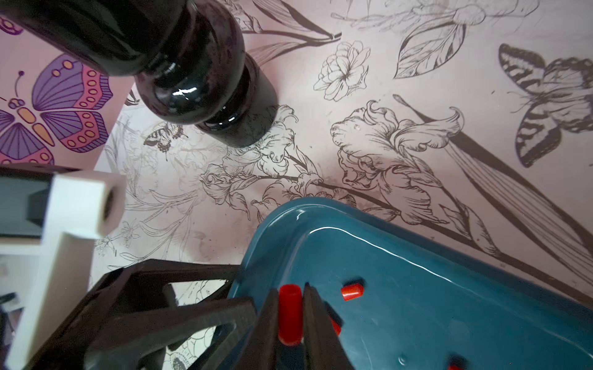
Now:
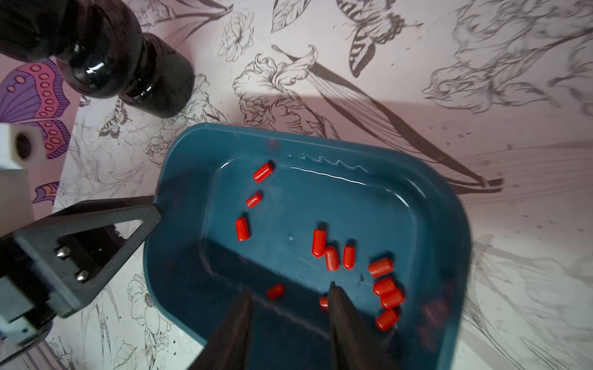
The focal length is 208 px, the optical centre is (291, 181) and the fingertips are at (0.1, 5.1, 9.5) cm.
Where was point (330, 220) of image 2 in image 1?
[472, 358]
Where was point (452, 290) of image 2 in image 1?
out of view
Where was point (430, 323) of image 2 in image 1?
out of view
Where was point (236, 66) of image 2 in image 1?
[337, 108]
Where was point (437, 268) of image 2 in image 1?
out of view
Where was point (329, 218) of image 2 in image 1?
[470, 354]
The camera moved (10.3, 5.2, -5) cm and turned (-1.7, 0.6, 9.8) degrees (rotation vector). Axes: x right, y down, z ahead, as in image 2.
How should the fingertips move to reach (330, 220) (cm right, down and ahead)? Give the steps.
In image 1: (472, 358)
Lens distortion: small
With the camera's turn undone = (472, 358) rotated by (1.7, -0.6, -9.8) degrees = (490, 314)
Shift in x = 490 - 330 = 160 px
Pixels from centre = 490 - 291 = 199 px
Depth = (focal length · move right - pixels from centre · move ahead) / shift = (208 · 10.3 - 199 · (-5)) / 160 = (2142.4 - (-995)) / 160 = 3137.4 / 160 = 19.6 cm
Right of the camera ≈ 3.7 cm
Down from the camera ≈ 3.5 cm
From the fingertips = (right, down, depth) - fingertips = (3.7, 3.5, 19.6) - (0.1, 5.1, 9.5) = (3.6, -1.6, 10.1) cm
Between the fingers? no
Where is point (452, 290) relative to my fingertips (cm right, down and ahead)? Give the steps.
In image 1: out of view, so can't triangulate
Depth by eye ≈ 11.1 cm
Right of the camera ≈ 8.6 cm
Down from the camera ≈ 5.5 cm
From the fingertips = (right, down, depth) - fingertips = (8.6, 5.5, 11.1) - (0.1, 5.1, 9.5) = (8.5, 0.4, 1.6) cm
Between the fingers? no
